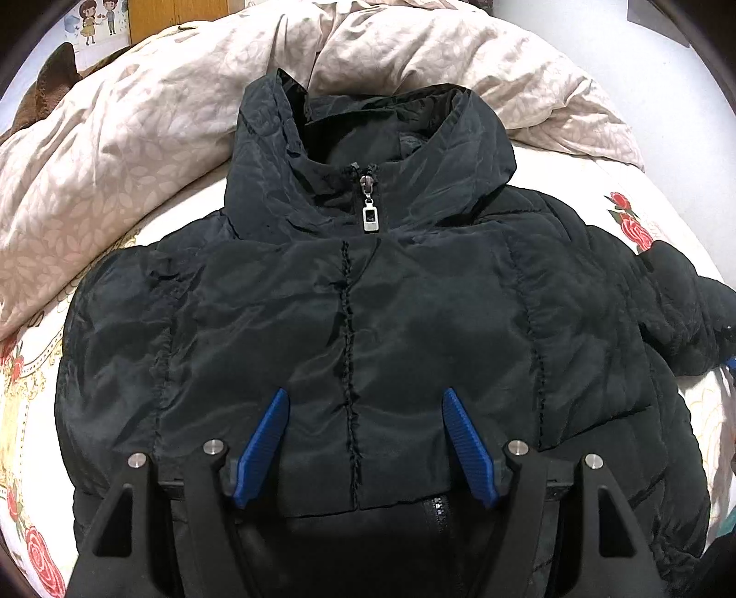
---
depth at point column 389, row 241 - 145 mm
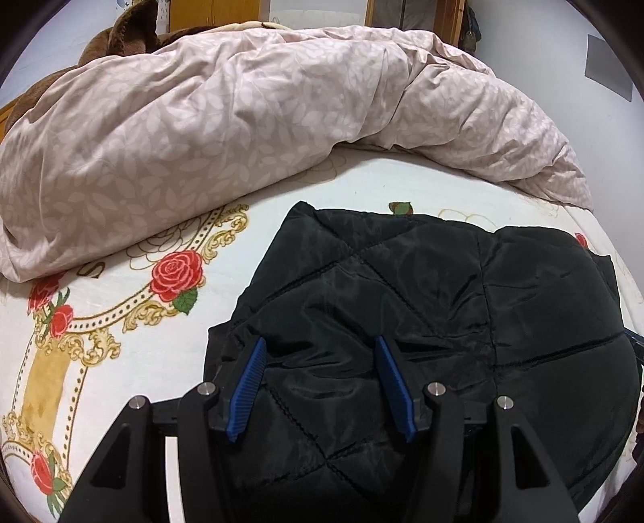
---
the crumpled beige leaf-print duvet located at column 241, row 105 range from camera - 205 mm
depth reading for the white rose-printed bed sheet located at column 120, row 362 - 155 mm
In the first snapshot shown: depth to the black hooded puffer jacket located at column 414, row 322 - 121 mm
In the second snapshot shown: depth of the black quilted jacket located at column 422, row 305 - 134 mm
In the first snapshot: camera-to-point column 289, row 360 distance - 111 mm
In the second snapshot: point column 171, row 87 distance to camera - 169 mm
